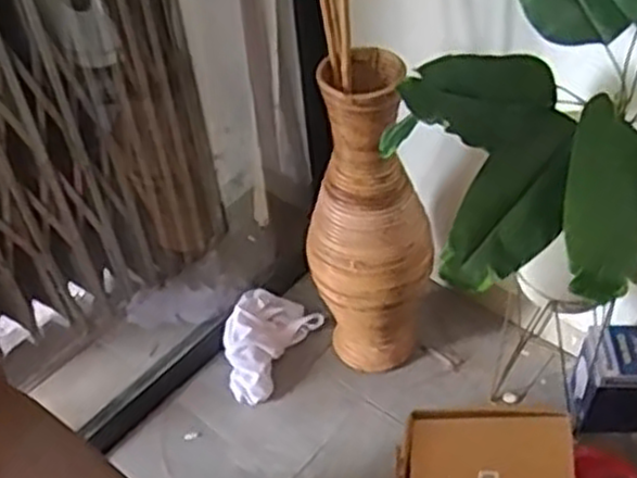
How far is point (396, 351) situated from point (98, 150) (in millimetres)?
731

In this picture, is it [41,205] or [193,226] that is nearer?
[41,205]

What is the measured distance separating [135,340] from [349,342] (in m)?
0.484

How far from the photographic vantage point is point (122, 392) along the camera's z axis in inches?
68.94

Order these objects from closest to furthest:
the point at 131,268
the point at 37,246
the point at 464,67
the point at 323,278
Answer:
1. the point at 464,67
2. the point at 323,278
3. the point at 37,246
4. the point at 131,268

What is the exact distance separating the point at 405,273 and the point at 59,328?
869 mm

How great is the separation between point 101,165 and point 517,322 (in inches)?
35.28

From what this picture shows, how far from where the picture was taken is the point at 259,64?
69.92 inches

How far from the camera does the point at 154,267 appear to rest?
1983 mm

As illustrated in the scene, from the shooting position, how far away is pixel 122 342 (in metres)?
1.861

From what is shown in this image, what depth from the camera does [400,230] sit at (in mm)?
1478

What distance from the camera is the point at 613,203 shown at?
2.929 ft

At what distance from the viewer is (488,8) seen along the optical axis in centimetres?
136.8

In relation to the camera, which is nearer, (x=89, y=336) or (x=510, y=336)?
(x=510, y=336)

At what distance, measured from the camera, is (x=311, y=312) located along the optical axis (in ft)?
6.119

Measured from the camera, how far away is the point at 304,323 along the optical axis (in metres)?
1.824

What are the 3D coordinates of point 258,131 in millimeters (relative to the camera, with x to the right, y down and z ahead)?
(-134, -240, 1879)

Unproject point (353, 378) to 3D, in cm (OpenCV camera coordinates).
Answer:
(7.3, 29.4, 175.5)

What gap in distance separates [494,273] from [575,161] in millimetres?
166

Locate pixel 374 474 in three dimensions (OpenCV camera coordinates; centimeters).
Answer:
(10.7, 44.4, 157.3)

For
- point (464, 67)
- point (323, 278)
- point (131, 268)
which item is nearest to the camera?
point (464, 67)

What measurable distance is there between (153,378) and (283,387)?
0.912 feet
